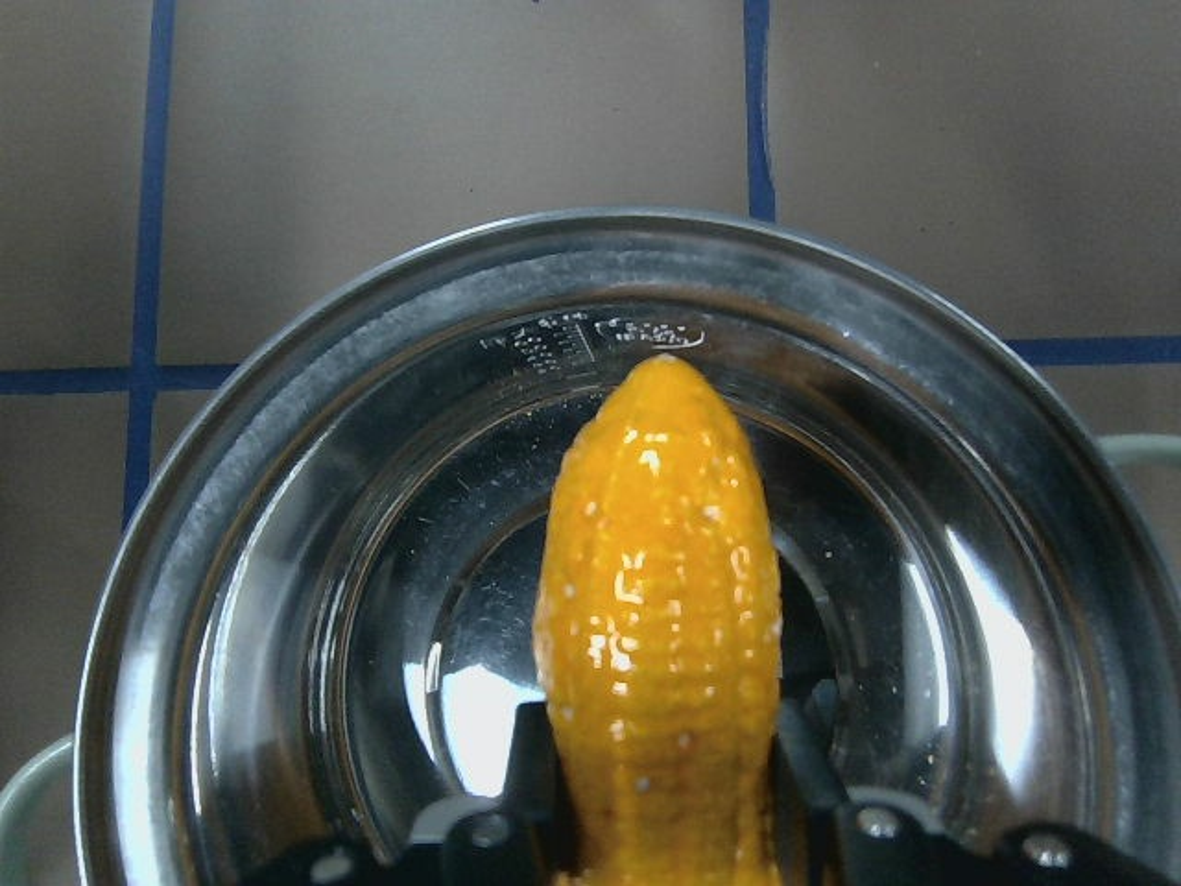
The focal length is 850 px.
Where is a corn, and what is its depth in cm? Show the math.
Location: (657, 595)
Edges: (534, 621), (779, 621)
Apparent size = 779 - 534 = 245 px
Real size ≈ 4.4 cm
Distance from the camera = focal length × real size / apparent size = 850 × 4.4 / 245 = 15.3 cm
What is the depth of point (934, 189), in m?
0.317
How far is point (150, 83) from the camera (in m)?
0.351
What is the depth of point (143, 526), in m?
0.193
